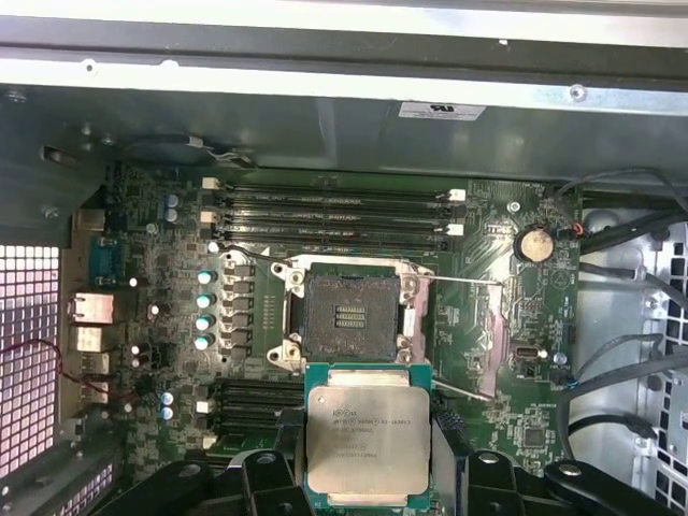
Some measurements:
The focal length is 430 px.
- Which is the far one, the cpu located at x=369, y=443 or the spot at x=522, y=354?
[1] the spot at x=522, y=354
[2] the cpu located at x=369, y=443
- 1
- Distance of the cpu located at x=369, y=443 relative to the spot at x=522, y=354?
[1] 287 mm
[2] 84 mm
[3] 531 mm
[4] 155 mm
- 4
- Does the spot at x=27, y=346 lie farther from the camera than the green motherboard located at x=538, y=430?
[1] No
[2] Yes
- 1
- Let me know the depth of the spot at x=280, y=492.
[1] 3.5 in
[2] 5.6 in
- 1
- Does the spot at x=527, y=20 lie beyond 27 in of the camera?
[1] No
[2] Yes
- 1
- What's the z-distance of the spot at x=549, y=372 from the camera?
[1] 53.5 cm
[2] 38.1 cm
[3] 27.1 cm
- 3
